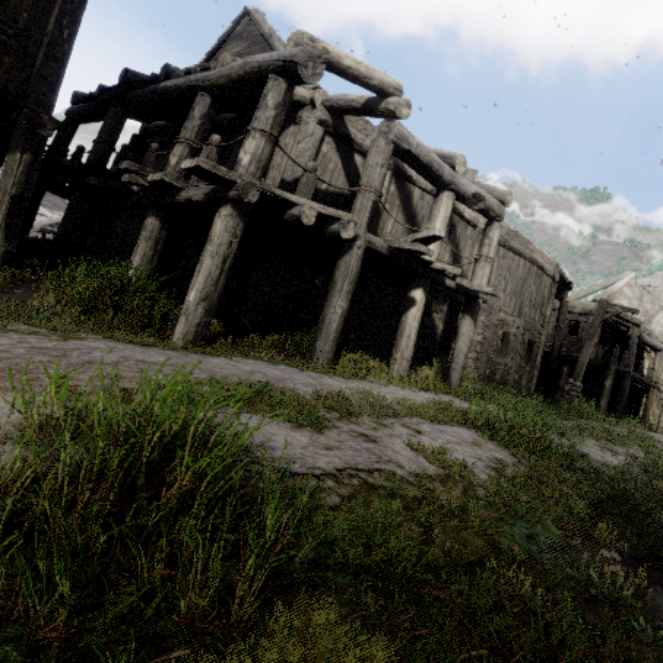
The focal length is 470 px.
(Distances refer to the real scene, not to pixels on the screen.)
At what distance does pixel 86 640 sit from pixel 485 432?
597 cm

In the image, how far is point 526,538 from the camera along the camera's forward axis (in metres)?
3.72

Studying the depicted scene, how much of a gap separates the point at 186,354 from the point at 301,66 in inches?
178

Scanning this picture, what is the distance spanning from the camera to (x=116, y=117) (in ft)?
38.3

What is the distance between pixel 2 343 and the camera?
14.3 feet

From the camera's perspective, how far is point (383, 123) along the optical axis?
8829 millimetres

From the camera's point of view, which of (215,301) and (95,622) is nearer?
(95,622)

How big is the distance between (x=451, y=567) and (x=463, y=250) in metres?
12.7

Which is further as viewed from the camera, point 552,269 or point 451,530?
point 552,269

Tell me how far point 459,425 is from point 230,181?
4849 mm

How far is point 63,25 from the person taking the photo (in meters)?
7.70

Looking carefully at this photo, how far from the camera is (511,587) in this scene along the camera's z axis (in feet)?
10.3

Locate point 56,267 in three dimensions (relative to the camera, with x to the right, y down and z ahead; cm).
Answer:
(-567, -138, 1043)

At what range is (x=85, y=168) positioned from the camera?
1102 centimetres

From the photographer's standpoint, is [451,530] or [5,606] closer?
[5,606]

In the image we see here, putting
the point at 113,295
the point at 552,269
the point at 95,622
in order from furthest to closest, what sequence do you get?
the point at 552,269 > the point at 113,295 > the point at 95,622

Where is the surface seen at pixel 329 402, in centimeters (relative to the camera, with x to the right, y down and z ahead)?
(0, 79, 543)

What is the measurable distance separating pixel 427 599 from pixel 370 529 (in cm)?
50

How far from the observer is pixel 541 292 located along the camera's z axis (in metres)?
19.0

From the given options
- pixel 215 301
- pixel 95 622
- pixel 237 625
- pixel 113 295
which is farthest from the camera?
pixel 113 295

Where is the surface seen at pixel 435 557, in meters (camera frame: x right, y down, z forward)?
(0.68, 1.43, 3.02)

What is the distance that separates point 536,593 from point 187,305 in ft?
18.1

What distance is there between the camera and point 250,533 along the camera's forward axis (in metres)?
2.40
